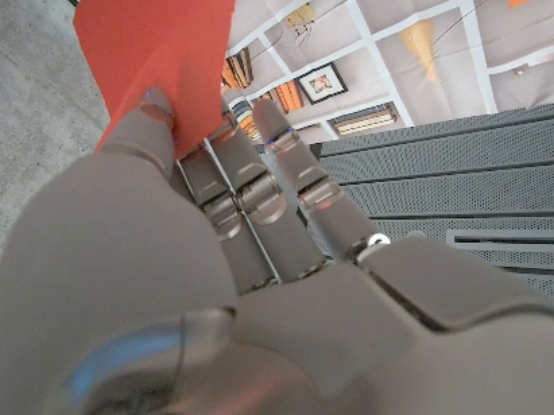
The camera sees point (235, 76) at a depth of 82.7 centimeters.
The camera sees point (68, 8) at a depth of 74.3 centimeters.
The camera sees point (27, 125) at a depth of 65.4 centimeters.
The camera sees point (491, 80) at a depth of 68.3 centimeters.
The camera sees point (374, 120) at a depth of 85.5 centimeters.
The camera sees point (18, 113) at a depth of 63.7 centimeters.
